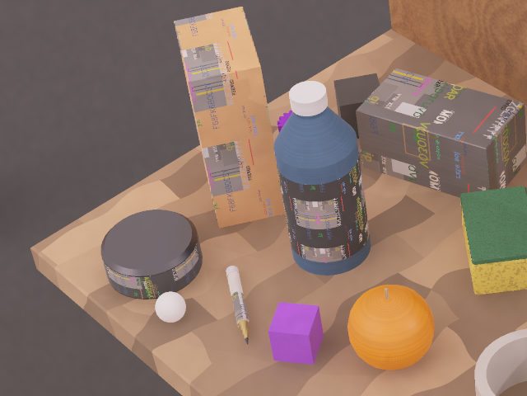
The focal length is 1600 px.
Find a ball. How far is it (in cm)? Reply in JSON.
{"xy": [170, 307], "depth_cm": 133.2}
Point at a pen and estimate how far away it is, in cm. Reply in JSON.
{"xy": [238, 301], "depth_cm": 134.2}
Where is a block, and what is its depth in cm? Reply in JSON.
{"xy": [296, 332], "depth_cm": 127.1}
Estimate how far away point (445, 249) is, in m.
1.370
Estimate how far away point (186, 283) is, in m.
1.374
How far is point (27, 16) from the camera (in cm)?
313.7
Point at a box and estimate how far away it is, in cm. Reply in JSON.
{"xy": [441, 134], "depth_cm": 138.3}
